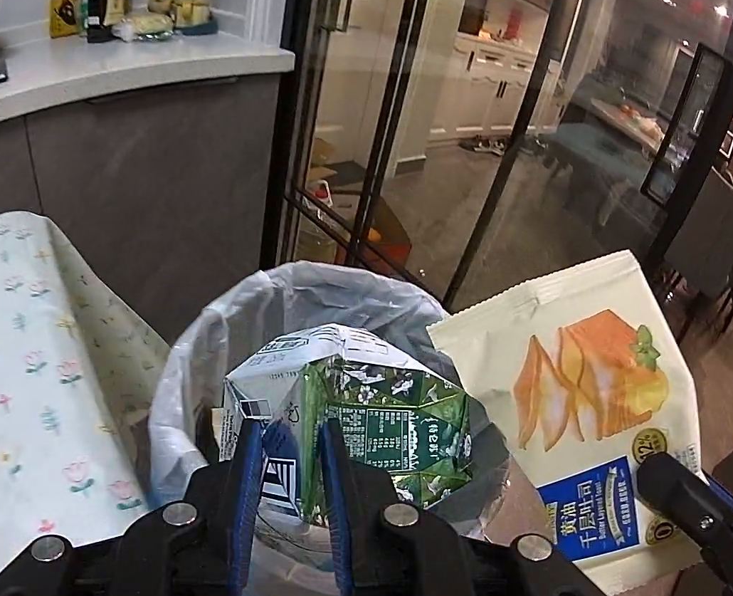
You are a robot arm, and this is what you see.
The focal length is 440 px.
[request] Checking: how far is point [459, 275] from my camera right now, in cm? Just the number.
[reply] 75
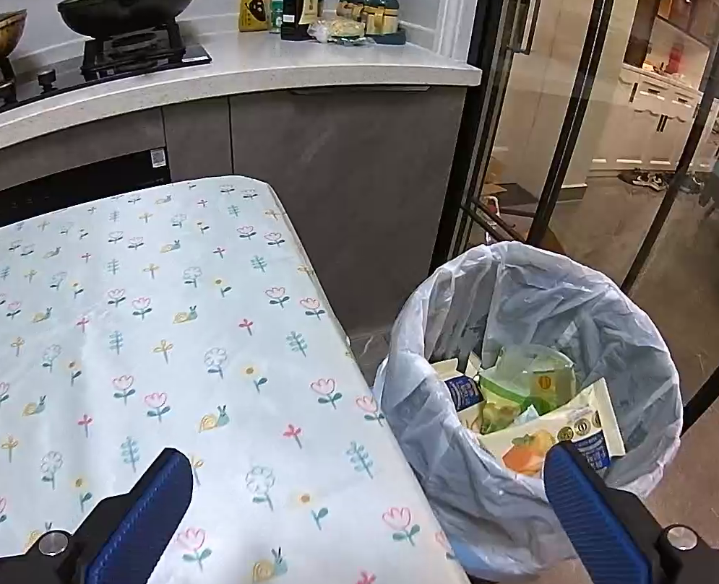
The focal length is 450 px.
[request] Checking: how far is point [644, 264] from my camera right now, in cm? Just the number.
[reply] 67
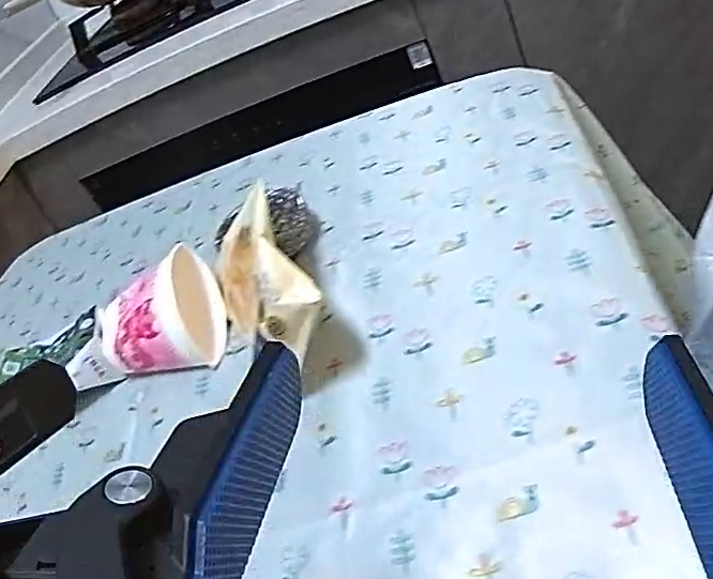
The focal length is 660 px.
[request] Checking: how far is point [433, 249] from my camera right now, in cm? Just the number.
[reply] 43
